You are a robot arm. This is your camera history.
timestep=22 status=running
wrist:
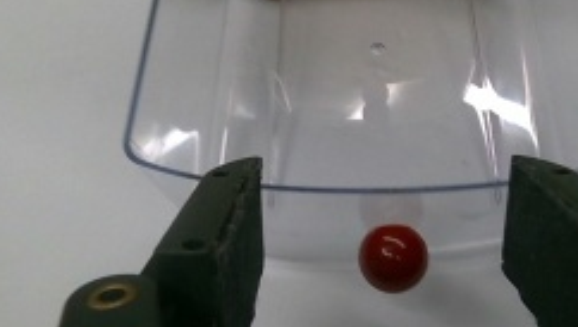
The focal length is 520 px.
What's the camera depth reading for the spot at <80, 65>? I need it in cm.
23.5 centimetres.
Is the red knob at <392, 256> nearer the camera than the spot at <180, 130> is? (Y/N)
Y.
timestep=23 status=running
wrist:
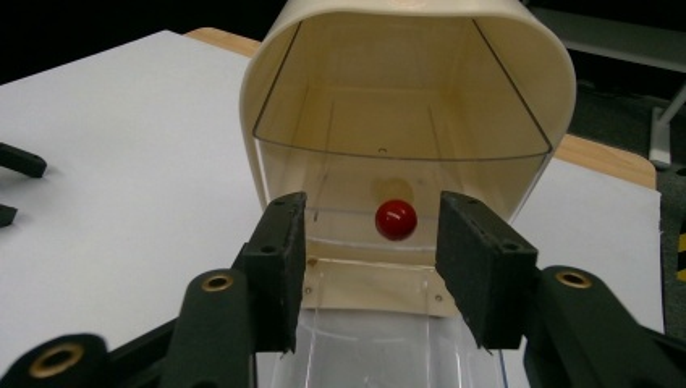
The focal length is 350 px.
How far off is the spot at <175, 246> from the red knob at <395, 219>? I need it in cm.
23.7 centimetres.
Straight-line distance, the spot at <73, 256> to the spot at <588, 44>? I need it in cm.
201.1 centimetres.
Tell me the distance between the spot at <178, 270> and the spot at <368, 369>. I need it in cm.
16.8 centimetres.
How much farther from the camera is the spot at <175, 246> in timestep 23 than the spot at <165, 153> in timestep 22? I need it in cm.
10.1 centimetres.
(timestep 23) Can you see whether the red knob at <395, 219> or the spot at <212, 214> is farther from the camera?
The spot at <212, 214>.
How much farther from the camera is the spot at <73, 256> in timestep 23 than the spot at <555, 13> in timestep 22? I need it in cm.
7.6 centimetres.
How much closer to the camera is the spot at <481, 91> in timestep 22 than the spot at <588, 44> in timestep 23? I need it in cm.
139.5 centimetres.
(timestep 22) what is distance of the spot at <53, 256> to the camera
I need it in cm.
18.2 centimetres.
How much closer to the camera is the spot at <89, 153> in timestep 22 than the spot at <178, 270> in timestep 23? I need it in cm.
7.9 centimetres.
